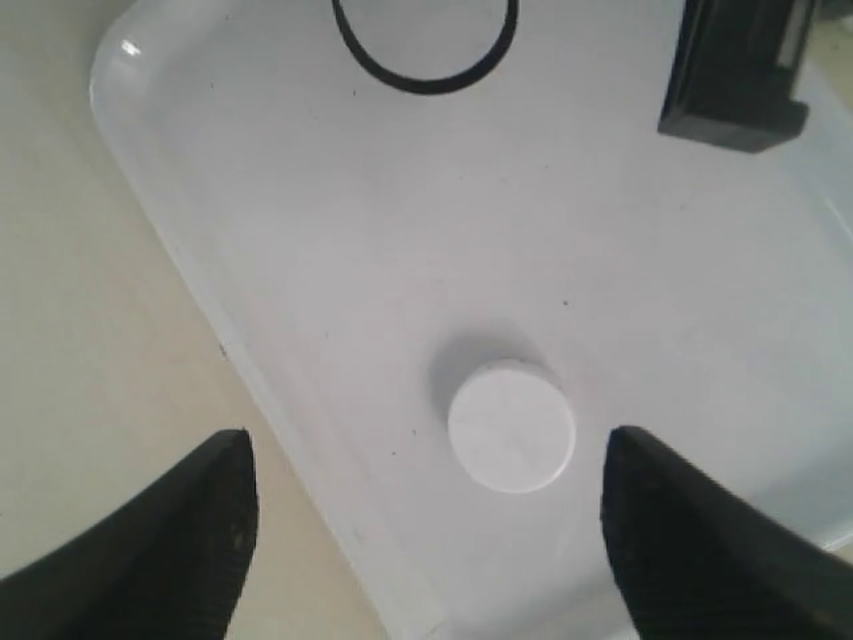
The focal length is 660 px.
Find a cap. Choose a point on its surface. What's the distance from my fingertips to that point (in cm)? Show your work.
Where the fingertips would meet: at (433, 478), depth ≈ 12.0 cm
Cap: at (513, 426), depth ≈ 21.6 cm
Ahead = object depth − fingertip depth = 21.6 − 12.0 = 9.6 cm
Right of the fingertips ≈ 2.8 cm
Down from the fingertips ≈ 1.0 cm
Straight-line distance = √(ahead² + right² + down²) = √(9.6² + 2.8² + 1.0²) = 10.0 cm
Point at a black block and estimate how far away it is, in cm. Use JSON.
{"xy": [733, 80], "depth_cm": 10.9}
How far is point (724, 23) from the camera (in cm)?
10.7
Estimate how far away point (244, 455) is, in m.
0.11
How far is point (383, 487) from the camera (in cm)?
23.6
